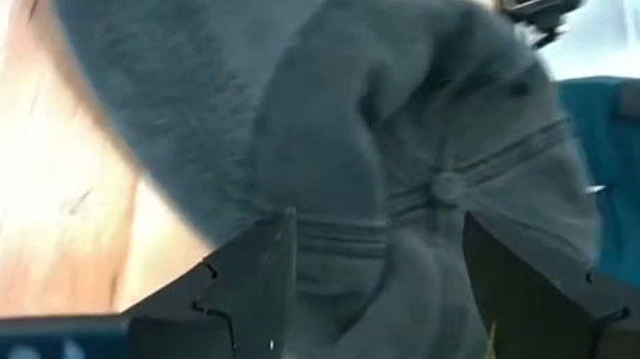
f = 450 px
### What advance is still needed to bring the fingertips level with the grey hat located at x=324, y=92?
around 90 millimetres

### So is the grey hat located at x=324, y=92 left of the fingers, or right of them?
left

